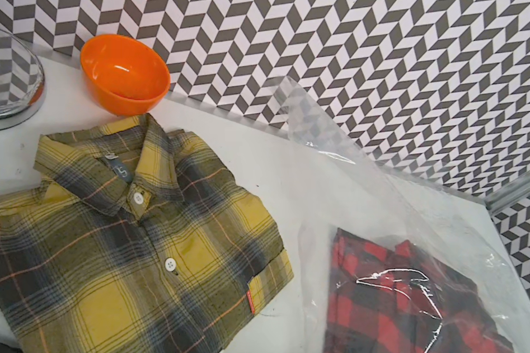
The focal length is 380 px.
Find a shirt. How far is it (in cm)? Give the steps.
Pixel: (134, 258)
Edge pixels: (21, 347), (228, 169)
Apparent size = sqrt((228 - 21)**2 + (347 - 169)**2) = 273 px
Actual size ~ 27.6 cm
Distance = focal length * actual size / apparent size = 380 * 27.6 / 273 = 38.4 cm
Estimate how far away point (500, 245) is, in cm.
76.5
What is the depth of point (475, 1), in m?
0.494
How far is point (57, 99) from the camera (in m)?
0.481
